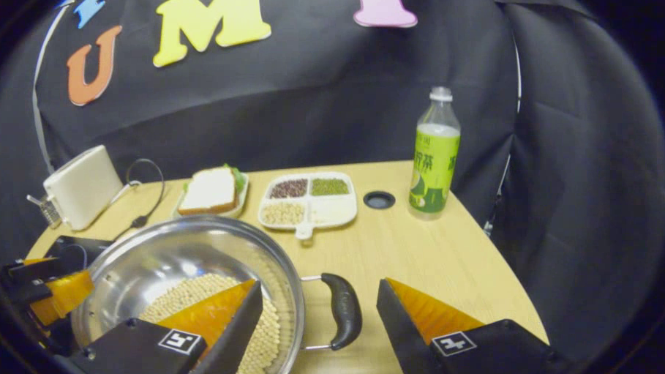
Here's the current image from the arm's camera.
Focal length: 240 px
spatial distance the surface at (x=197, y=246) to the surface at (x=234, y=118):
44.3 centimeters
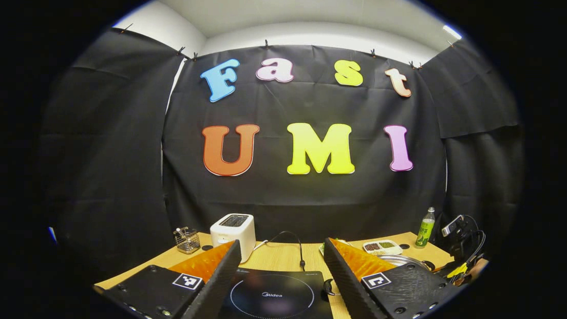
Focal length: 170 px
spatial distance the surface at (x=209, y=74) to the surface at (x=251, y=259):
118.0 centimeters
